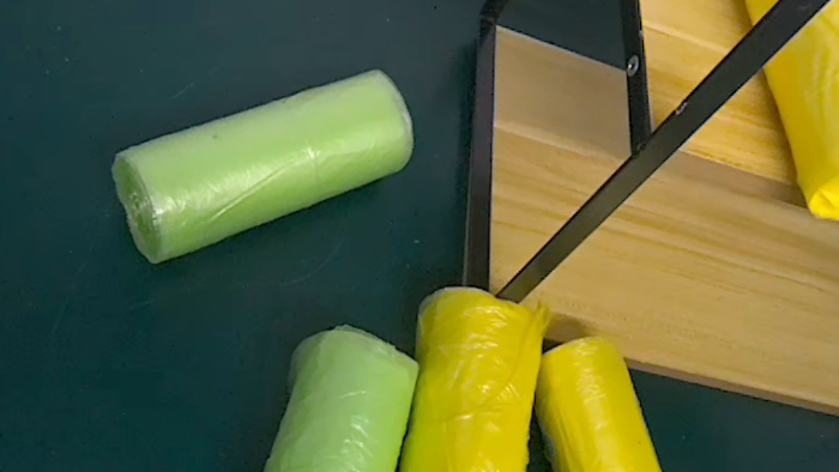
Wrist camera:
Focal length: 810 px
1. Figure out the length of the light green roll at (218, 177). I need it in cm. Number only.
13.9
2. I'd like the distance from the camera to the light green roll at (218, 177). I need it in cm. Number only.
35.7
